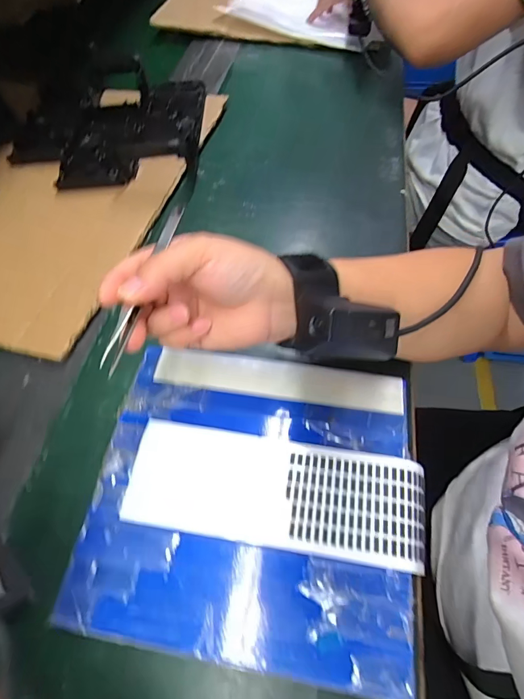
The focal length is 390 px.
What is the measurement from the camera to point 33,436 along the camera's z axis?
0.950 ft

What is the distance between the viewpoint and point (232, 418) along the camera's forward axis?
28.3cm

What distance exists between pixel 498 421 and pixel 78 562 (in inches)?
18.73

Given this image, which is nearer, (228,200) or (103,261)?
(103,261)

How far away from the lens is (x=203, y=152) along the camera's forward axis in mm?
485

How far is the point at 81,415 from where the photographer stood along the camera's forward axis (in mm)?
299

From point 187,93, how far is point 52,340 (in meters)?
0.42

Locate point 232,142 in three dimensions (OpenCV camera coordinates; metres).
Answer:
(-0.040, -0.275, 0.512)

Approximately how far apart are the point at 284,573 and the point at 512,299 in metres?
0.27

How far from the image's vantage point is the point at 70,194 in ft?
1.45

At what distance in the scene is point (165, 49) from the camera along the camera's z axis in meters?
0.69

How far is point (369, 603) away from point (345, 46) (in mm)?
752

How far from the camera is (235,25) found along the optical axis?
2.174 ft

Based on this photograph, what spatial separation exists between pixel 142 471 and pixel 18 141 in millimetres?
507

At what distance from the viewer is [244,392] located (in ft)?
0.98

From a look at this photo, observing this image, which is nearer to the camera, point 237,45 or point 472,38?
point 472,38

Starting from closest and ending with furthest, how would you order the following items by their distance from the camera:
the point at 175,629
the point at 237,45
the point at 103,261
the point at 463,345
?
the point at 175,629, the point at 463,345, the point at 103,261, the point at 237,45

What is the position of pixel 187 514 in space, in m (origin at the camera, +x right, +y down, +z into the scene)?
(-0.049, 0.107, 0.250)

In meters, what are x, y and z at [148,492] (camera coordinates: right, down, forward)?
(-0.076, 0.096, 0.258)

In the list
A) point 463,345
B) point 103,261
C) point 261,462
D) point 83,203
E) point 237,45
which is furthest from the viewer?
point 237,45

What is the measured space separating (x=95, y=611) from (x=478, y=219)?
812mm

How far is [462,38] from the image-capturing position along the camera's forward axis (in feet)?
1.47

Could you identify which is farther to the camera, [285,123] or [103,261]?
[285,123]
